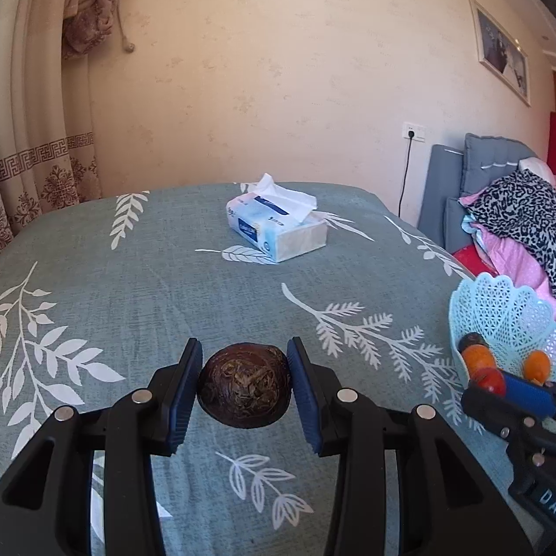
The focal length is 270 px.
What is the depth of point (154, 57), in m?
0.748
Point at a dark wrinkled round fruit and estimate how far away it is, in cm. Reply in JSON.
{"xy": [243, 389], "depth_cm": 9.9}
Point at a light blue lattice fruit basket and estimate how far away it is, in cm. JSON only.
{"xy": [474, 300], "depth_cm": 22.7}
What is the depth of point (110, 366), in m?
0.213
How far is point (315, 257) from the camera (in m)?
0.354
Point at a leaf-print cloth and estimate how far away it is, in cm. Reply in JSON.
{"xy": [365, 302], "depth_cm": 28.5}
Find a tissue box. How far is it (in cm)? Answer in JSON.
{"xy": [263, 223], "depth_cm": 34.2}
